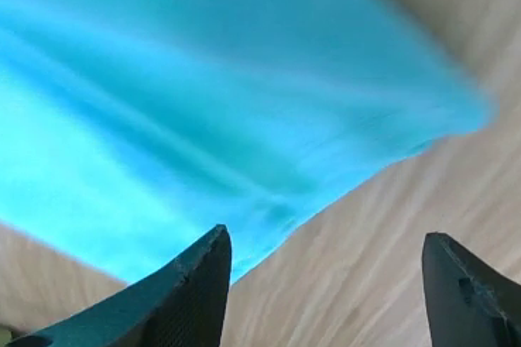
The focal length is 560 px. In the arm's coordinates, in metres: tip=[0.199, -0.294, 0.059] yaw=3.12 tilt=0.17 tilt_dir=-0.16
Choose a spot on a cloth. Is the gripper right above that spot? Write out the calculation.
Cloth: at (139, 62)
Spot straight below the gripper: (357, 112)
Gap right in the picture ≈ -0.073 m
Gap up in the picture ≈ 0.010 m
Picture right, in the arm's axes = (cos(yaw), sin(yaw)) = (cos(3.12), sin(3.12)) = (-1.000, 0.022)
Picture up, in the arm's axes = (-sin(yaw), cos(yaw)) = (-0.022, -1.000)
Move = gap right × picture right + gap up × picture up = -0.073 × (-1.000, 0.022) + 0.010 × (-0.022, -1.000) = (0.073, -0.012) m
New position = tip + move = (0.199, -0.294) + (0.073, -0.012) = (0.272, -0.306) m
Distance to move = √(0.073² + (-0.012)²) = 0.074 m
Lined up (within 0.02 m)? 0.074 ≥ 0.02, so no
